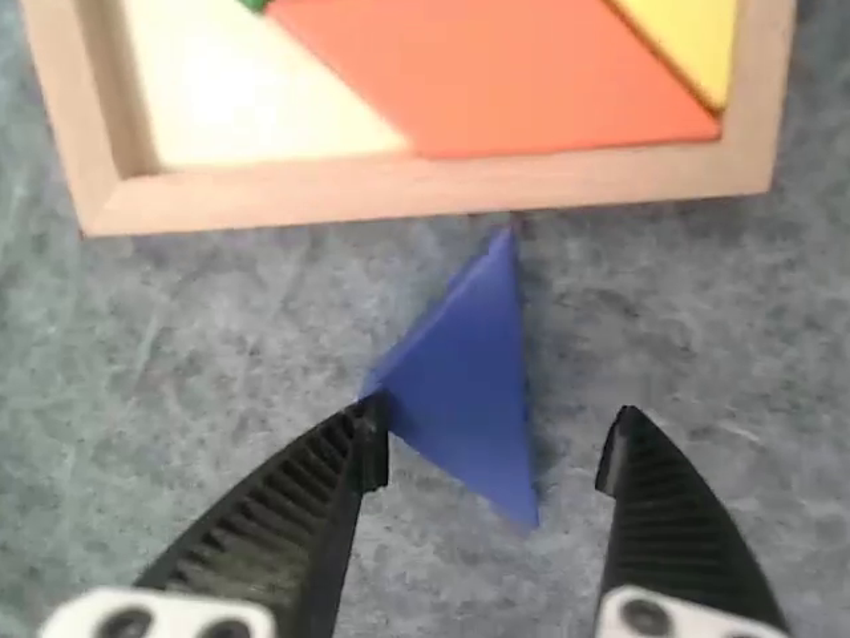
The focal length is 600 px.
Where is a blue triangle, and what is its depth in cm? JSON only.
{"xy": [465, 359], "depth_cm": 11.3}
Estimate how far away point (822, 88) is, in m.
0.103
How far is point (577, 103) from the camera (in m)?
0.096
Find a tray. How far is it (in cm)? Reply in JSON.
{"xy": [399, 193], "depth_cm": 10.3}
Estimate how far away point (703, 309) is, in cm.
11.8
